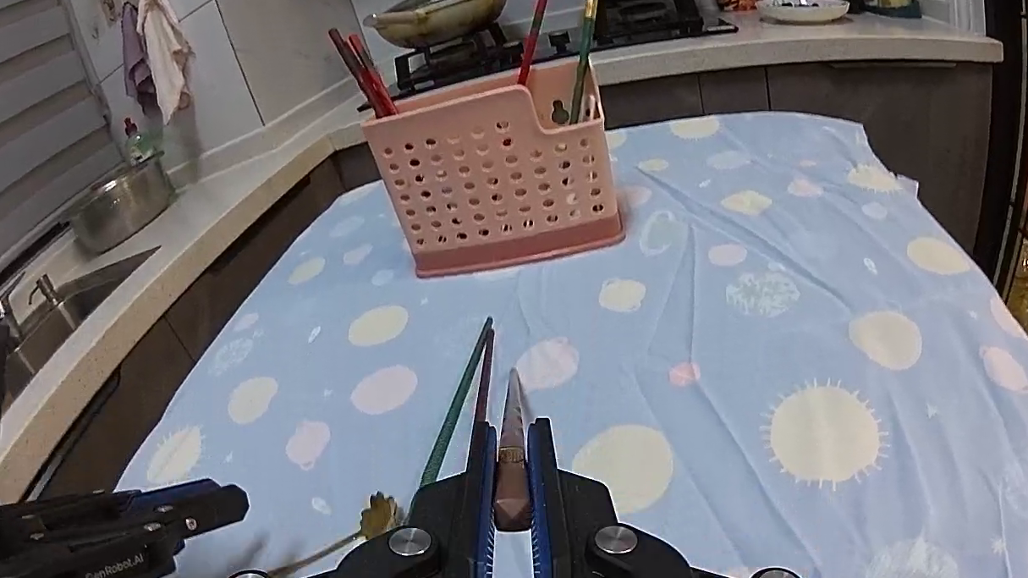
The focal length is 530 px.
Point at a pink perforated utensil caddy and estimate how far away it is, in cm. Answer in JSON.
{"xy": [503, 173], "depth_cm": 39.6}
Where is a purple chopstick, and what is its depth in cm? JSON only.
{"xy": [482, 377], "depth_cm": 33.6}
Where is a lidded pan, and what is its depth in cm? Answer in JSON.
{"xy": [440, 8], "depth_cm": 93.5}
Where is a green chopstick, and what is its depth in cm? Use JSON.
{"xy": [454, 410], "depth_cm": 31.8}
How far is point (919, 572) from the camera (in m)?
0.153
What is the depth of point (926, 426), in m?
0.208
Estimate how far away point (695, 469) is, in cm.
24.0
